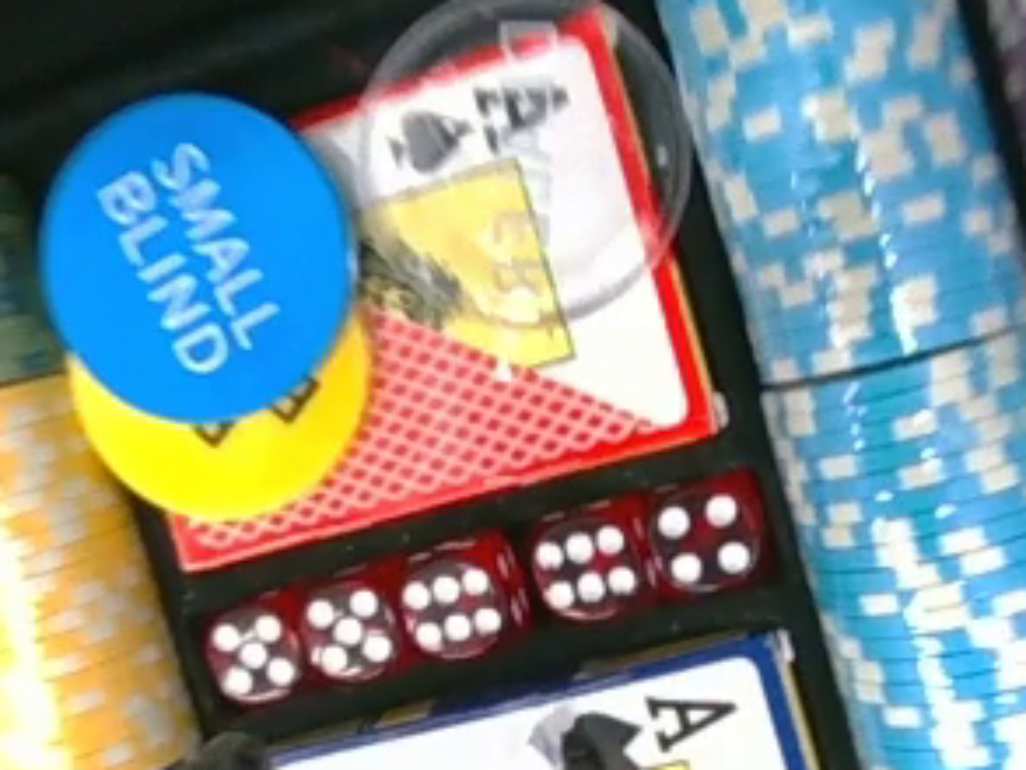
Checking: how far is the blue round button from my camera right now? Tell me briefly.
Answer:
In camera coordinates, the blue round button has a depth of 23cm.
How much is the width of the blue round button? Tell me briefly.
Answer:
In reality, the blue round button is 5cm wide.
